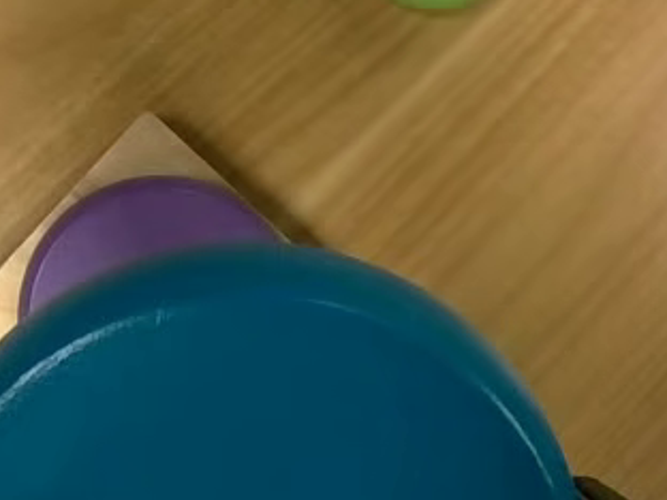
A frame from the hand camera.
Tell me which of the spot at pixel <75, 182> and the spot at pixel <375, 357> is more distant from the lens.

the spot at pixel <75, 182>

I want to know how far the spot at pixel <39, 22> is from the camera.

approximately 24.6 cm

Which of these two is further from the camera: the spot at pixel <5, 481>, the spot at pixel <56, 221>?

the spot at pixel <56, 221>

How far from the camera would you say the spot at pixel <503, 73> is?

approximately 28.6 cm

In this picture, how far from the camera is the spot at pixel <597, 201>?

approximately 29.9 cm

